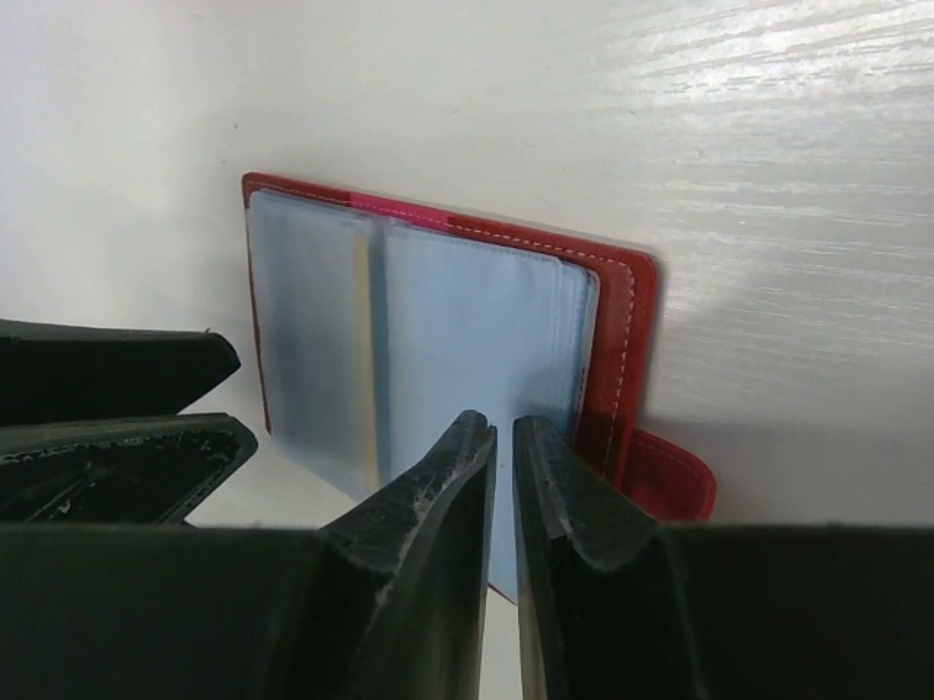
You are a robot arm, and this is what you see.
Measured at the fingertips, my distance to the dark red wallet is 40 millimetres.
